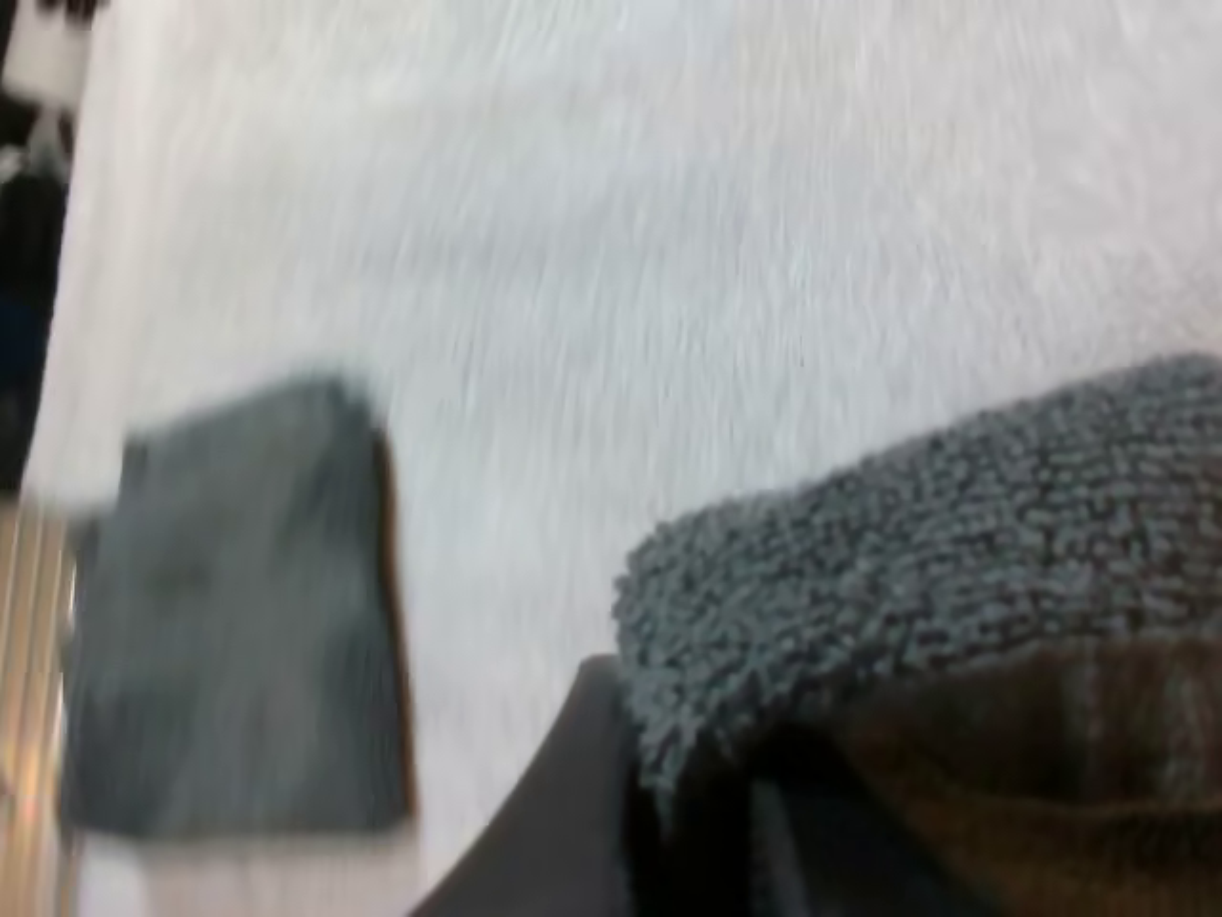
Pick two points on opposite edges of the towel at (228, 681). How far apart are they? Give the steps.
True span: about 15.0 cm
Endpoints: (218, 411), (235, 833)
Apparent span = sqrt((235 - 218)^2 + (833 - 411)^2) = 422 px
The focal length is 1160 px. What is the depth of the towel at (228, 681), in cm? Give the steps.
Distance = focal length * true span / apparent span = 1160 * 15.0 / 422 = 41.2 cm
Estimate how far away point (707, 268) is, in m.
0.33
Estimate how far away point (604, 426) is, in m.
0.34
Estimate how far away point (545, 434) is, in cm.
35.2
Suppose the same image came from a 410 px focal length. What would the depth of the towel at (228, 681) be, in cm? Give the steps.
Distance = focal length * true span / apparent span = 410 * 15.0 / 422 = 14.6 cm
